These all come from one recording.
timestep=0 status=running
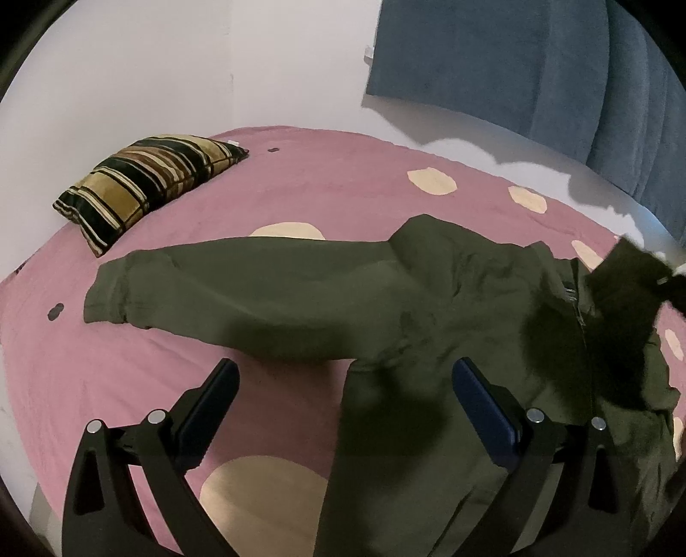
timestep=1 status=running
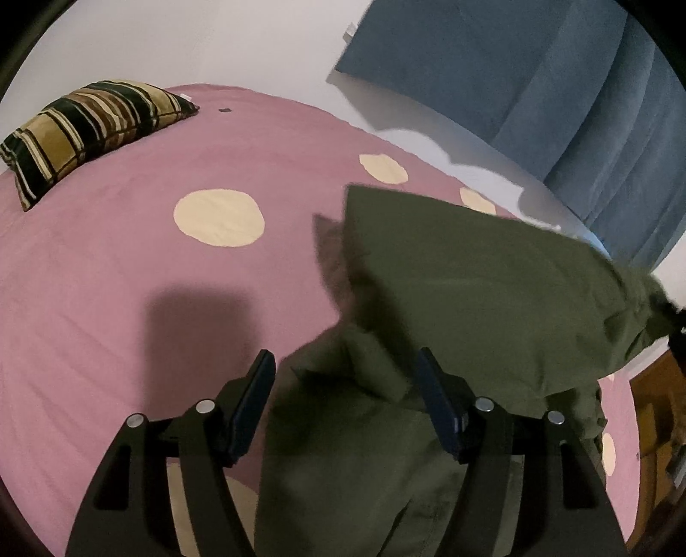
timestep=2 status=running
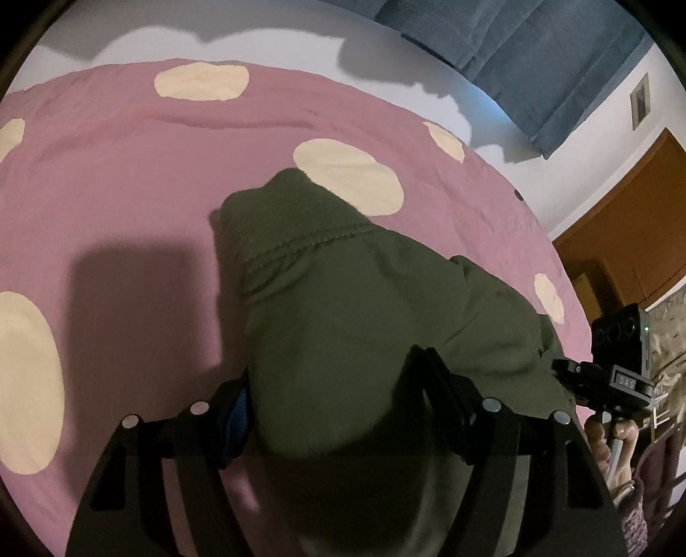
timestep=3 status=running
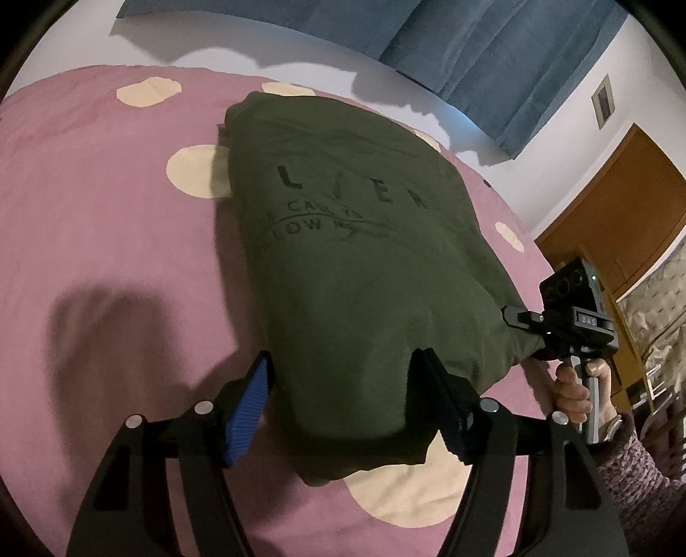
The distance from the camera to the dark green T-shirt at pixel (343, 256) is 115 millimetres.
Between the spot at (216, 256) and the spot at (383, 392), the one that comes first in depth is the spot at (383, 392).
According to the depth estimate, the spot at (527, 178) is 1197 millimetres from the camera.
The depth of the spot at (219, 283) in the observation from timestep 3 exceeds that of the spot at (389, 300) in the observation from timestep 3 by 33 millimetres.
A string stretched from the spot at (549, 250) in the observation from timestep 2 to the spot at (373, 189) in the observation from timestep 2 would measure 513 millimetres.
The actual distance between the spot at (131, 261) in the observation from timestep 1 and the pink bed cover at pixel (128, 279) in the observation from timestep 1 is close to 20 millimetres.
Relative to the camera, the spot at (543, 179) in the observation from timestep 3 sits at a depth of 1249 millimetres.
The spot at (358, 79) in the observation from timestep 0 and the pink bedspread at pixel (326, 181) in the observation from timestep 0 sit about 511 millimetres from each other.
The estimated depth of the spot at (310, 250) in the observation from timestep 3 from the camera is 113 millimetres.
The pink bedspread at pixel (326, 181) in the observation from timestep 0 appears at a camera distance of 428 millimetres.
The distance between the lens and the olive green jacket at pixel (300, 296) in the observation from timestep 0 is 236 millimetres.
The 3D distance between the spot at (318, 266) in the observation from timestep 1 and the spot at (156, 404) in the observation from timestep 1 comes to 184 millimetres.
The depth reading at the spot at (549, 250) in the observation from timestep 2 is 462 millimetres.
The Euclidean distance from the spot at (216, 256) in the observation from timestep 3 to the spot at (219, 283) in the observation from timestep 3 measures 21 millimetres.
